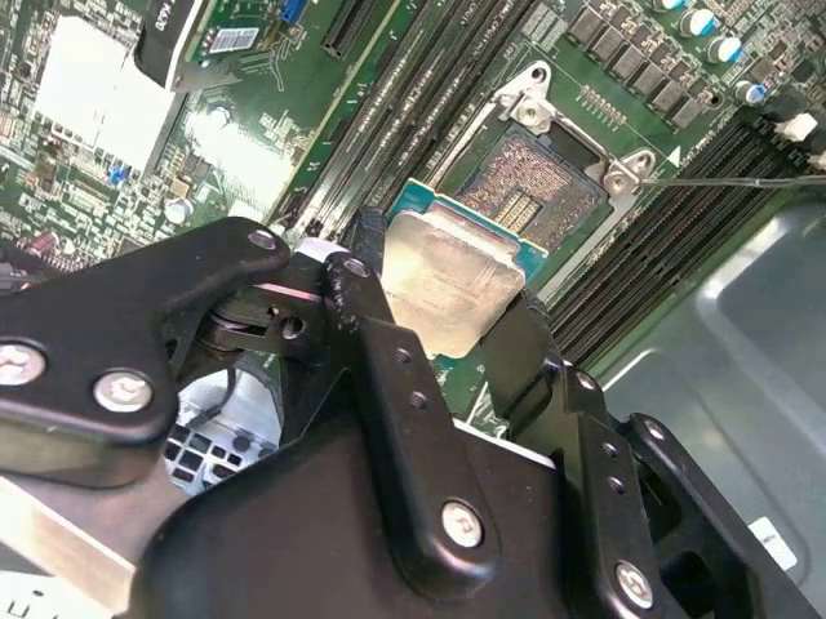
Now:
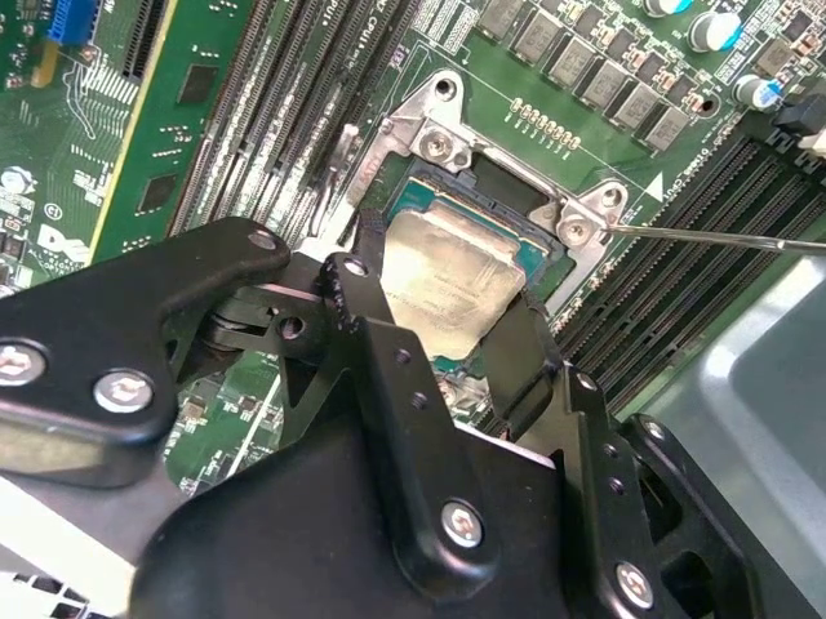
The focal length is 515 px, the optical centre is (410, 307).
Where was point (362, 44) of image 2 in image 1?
[485, 39]
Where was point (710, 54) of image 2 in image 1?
[719, 65]
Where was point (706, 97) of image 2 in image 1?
[714, 94]
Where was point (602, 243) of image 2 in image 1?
[633, 194]
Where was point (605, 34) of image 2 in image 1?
[651, 45]
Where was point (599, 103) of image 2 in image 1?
[643, 92]
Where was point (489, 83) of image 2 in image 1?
[568, 73]
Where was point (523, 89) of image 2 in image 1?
[591, 79]
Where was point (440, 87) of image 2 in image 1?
[535, 73]
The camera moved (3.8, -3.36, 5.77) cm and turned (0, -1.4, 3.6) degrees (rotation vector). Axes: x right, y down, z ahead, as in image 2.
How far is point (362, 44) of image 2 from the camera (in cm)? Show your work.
In image 1: (485, 39)
Lens distortion: small
Without the rotation = (485, 39) rotated by (0, 1.4, -3.6) degrees = (481, 33)
Disparity in x = 481 - 362 = 119 px
Pixels from centre = 481 - 410 = 71 px
Depth = (focal length × move right - pixels from centre × move ahead) / disparity = (515 × 3.8 - 71 × 5.77) / 119 = (1957 - 409.67) / 119 = 1547.33 / 119 = 13.0 cm
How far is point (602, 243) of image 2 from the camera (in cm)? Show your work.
In image 1: (633, 194)
Lens distortion: small
Without the rotation = (633, 194) rotated by (0, 1.4, -3.6) degrees = (640, 178)
Disparity in y = 178 - 243 = -65 px
Pixels from centre = 178 - 307 = -129 px
Depth = (focal length × move down - pixels from centre × move ahead) / disparity = (515 × (-3.36) - (-129) × 5.77) / (-65) = (-1730.4 - (-744.33)) / (-65) = -986.07 / (-65) = 15.2 cm
